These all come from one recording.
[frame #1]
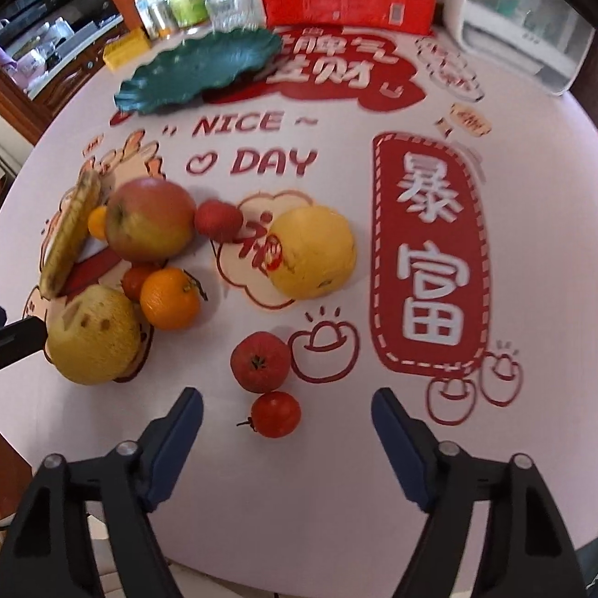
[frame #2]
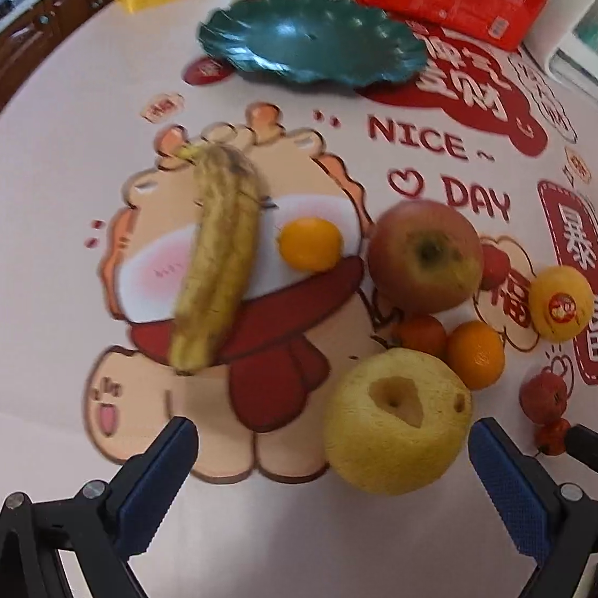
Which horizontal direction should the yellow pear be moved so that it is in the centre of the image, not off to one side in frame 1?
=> right
